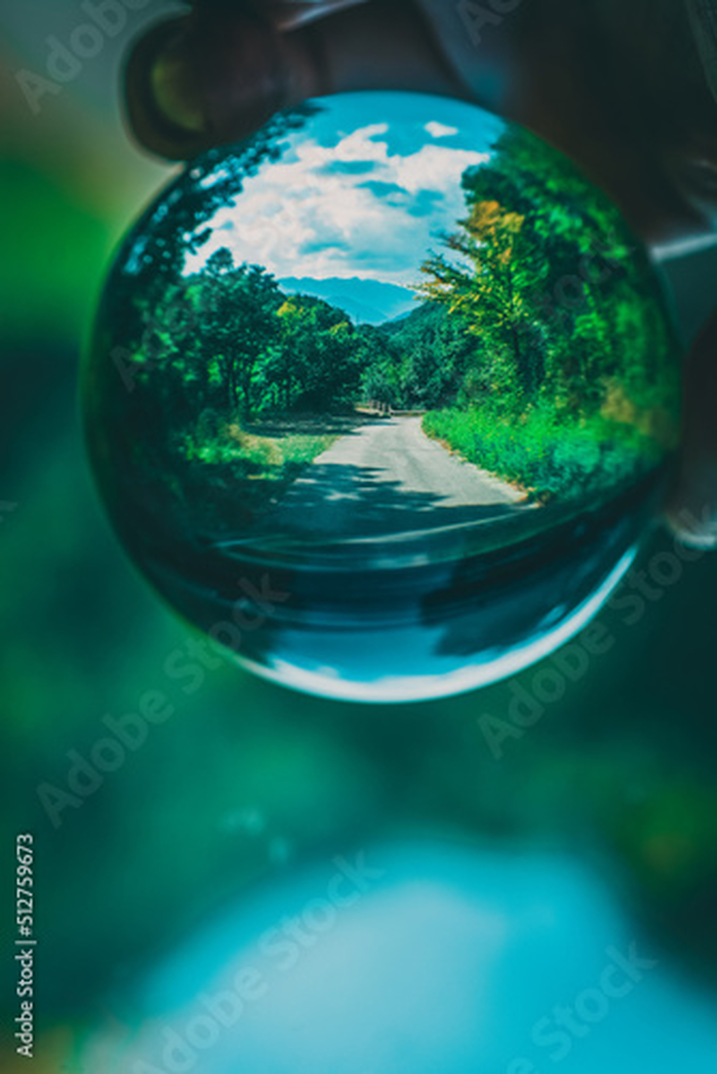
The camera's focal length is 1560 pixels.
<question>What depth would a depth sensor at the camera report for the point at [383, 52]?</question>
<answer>Around 221 mm.</answer>
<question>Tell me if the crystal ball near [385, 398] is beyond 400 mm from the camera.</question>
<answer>No.</answer>
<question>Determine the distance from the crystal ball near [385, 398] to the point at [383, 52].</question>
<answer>Around 50 mm.</answer>
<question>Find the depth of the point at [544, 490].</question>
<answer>Around 209 mm.</answer>
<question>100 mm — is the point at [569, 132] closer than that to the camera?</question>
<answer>No.</answer>
